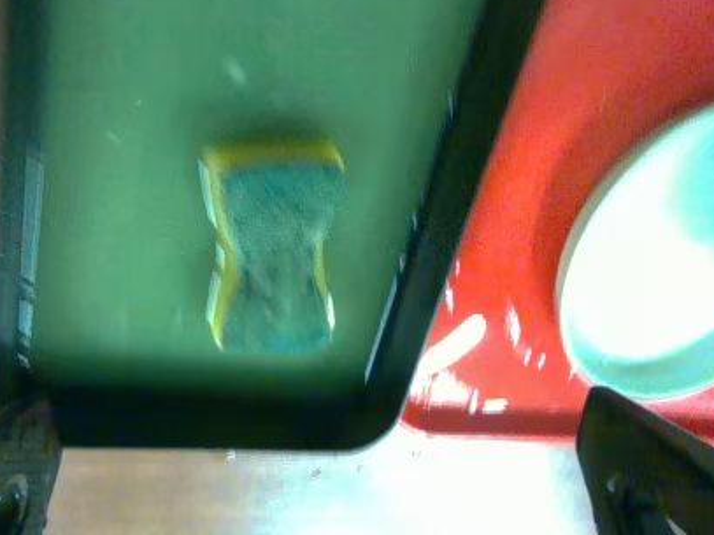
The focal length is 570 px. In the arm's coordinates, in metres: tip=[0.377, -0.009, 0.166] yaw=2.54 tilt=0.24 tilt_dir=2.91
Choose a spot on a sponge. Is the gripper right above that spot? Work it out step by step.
Sponge: at (272, 183)
Going straight down, the gripper lands at: (240, 173)
Error right in the picture ≈ 0.013 m
Error up in the picture ≈ -0.005 m
Picture right, in the arm's axes = (cos(yaw), sin(yaw)) = (cos(2.54), sin(2.54)) = (-0.824, 0.566)
Picture up, in the arm's axes = (-sin(yaw), cos(yaw)) = (-0.566, -0.824)
Move = error right × picture right + error up × picture up = 0.013 × (-0.824, 0.566) + (-0.005) × (-0.566, -0.824) = (-0.008, 0.011) m
New position = tip + move = (0.377, -0.009) + (-0.008, 0.011) = (0.369, 0.002) m
Distance to move = √((-0.008)² + 0.011²) = 0.014 m
Lined up (within 0.02 m)? 0.014 < 0.02, so yes
